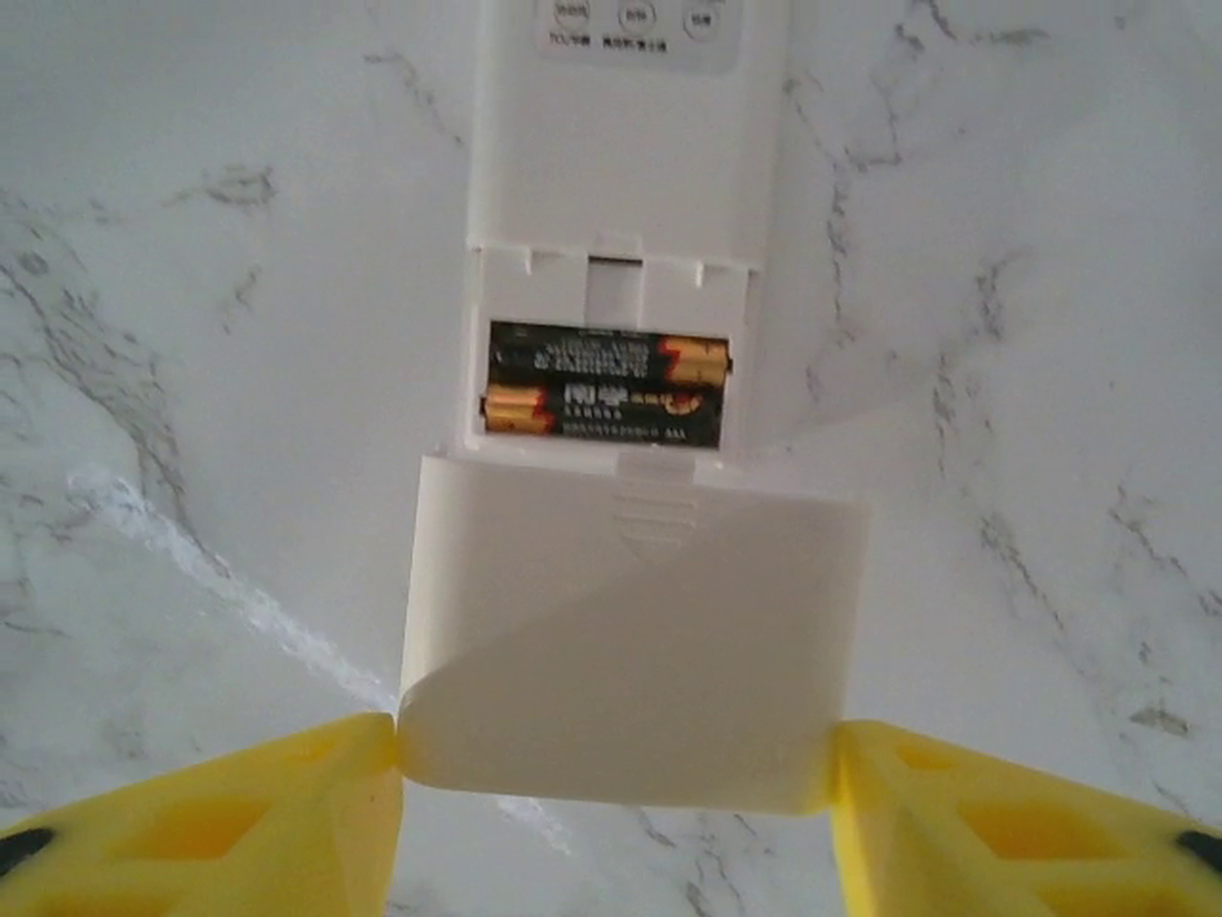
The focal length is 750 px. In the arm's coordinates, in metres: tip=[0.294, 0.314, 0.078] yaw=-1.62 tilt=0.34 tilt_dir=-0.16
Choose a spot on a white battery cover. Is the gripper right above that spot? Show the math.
White battery cover: pixel (631, 631)
Spot straight below the gripper: (614, 749)
Offset right in the picture ≈ 0.002 m
Offset up in the picture ≈ 0.015 m
Picture right, in the arm's axes = (cos(yaw), sin(yaw)) = (cos(-1.62), sin(-1.62)) = (-0.049, -0.999)
Picture up, in the arm's axes = (-sin(yaw), cos(yaw)) = (0.999, -0.049)
Move = offset right × picture right + offset up × picture up = 0.002 × (-0.049, -0.999) + 0.015 × (0.999, -0.049) = (0.015, -0.003) m
Target = tip + move = (0.294, 0.314) + (0.015, -0.003) = (0.309, 0.311) m
Length of the move = √(0.015² + (-0.003)²) = 0.015 m
Lined up (within 0.02 m)? 0.015 < 0.02, so yes
